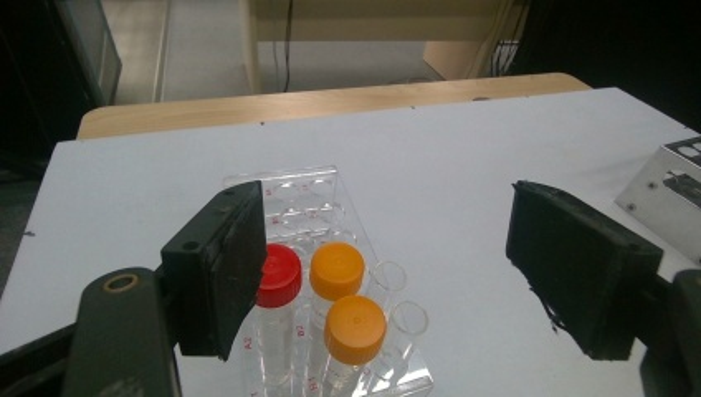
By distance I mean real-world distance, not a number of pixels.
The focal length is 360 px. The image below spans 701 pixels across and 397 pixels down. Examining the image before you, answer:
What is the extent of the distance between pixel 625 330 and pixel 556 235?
0.022 meters

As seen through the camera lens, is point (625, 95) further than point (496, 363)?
Yes

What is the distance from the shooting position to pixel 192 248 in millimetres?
68

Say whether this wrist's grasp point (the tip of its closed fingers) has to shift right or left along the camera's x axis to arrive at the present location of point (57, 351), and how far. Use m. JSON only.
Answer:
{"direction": "left", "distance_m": 0.056}

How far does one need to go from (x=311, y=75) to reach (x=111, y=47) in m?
0.944

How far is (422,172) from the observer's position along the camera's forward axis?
15.00 inches

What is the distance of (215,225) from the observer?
0.074m

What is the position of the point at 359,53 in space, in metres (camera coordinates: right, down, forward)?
(0.060, -0.926, 2.290)

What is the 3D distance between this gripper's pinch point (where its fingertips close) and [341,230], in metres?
0.111

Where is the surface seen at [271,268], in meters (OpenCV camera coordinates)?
(-0.028, 0.025, 0.127)

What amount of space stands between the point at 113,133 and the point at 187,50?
2.005 metres

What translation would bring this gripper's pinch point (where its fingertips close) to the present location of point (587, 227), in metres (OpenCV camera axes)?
(0.039, 0.004, -0.038)

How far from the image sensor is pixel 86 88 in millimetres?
1228

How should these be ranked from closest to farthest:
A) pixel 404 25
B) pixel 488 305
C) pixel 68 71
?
pixel 488 305 → pixel 68 71 → pixel 404 25

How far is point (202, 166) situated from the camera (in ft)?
1.151

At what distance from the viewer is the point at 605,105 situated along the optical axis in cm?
55.3

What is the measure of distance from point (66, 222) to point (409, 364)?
289mm

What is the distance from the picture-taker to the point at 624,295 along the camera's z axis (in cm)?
6.8

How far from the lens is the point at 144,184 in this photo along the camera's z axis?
0.326 m

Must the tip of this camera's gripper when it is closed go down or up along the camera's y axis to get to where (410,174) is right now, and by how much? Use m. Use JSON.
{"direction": "up", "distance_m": 0.027}

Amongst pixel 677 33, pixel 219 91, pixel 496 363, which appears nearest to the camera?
pixel 496 363

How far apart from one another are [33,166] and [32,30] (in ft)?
1.384

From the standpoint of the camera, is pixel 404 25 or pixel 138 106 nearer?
pixel 138 106

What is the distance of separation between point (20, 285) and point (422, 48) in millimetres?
2564

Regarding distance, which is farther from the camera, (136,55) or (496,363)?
(136,55)

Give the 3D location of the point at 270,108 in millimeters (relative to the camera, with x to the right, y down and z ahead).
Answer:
(-106, -120, 476)

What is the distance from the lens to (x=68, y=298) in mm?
241
